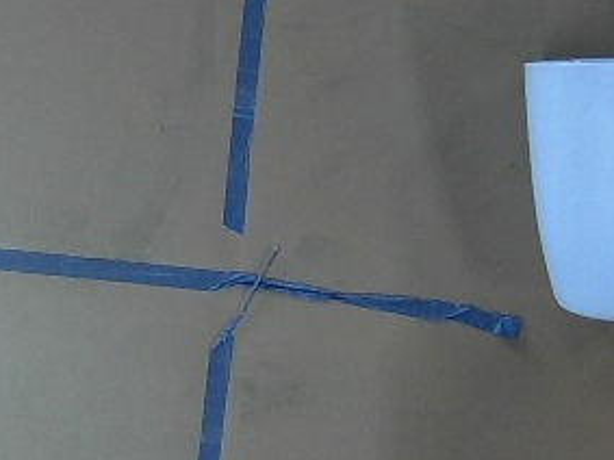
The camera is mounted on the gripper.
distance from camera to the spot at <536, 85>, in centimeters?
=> Somewhere near 42.4 cm.
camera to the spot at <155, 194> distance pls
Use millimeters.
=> It's about 460 mm away.
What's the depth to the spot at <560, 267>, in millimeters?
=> Its depth is about 436 mm.
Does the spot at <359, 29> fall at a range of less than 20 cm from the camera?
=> No
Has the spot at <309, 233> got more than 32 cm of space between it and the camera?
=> Yes
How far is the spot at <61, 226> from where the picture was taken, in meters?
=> That's 0.458 m.
